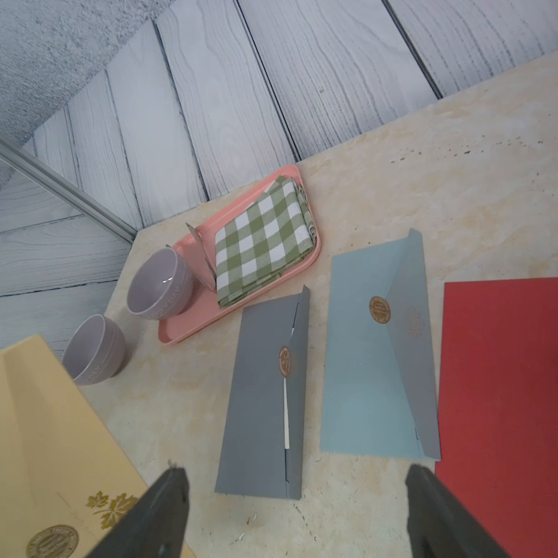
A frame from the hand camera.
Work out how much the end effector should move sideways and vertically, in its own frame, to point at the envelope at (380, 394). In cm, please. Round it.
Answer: 8 to the right, then 13 down
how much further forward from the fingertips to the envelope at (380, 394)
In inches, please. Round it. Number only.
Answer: 7
